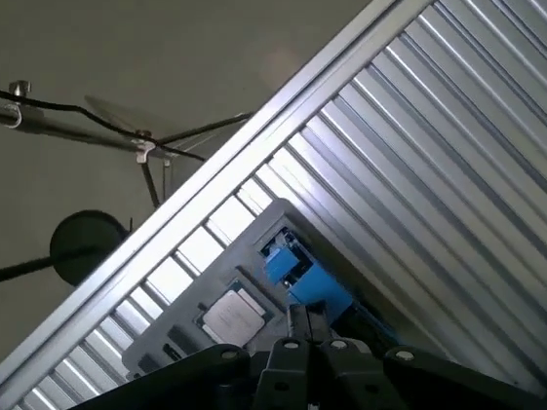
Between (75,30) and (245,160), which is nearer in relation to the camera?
(245,160)

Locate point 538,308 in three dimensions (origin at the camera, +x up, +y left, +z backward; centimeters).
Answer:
(-9.4, -24.2, -34.9)

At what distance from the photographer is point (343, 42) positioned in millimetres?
351

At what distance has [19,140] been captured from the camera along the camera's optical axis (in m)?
1.155

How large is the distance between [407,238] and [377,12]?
8.19 inches

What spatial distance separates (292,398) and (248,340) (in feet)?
0.852

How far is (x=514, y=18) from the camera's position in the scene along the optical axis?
0.344 metres

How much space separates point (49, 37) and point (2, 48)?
0.149 meters

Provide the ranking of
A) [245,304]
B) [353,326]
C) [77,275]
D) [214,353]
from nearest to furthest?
1. [214,353]
2. [353,326]
3. [245,304]
4. [77,275]

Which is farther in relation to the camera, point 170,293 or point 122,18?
point 122,18

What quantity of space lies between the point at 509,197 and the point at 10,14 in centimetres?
144.1

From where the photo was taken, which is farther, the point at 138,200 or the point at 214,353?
the point at 138,200

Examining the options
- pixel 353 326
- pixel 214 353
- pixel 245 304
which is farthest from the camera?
pixel 245 304

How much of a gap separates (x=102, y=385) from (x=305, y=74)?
33.8 centimetres

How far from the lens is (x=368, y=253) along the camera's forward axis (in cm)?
34.8

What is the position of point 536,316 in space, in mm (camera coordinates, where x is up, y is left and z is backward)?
(-102, -240, -349)

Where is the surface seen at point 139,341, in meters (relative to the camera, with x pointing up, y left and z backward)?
(-0.120, 0.118, -0.339)

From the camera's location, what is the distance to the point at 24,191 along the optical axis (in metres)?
1.151

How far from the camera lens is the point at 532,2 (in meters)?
0.342

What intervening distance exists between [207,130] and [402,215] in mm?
835

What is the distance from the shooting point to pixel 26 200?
3.775ft

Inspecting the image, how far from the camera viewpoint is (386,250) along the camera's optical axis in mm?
348

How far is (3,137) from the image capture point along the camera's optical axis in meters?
1.156
